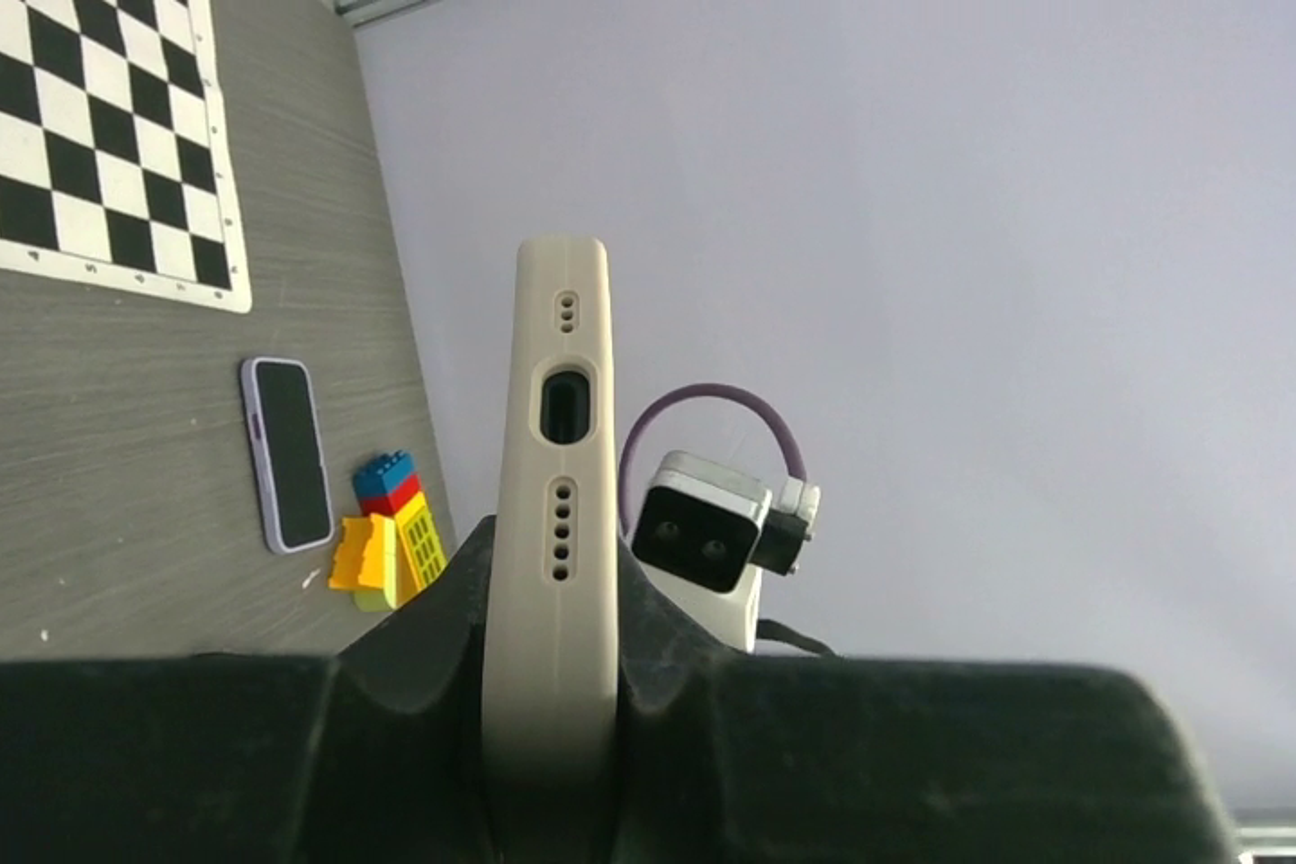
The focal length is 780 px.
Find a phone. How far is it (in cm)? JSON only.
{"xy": [276, 378], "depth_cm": 61.0}
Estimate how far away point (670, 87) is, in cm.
81.2
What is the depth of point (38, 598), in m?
0.40
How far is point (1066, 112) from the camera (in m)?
0.73
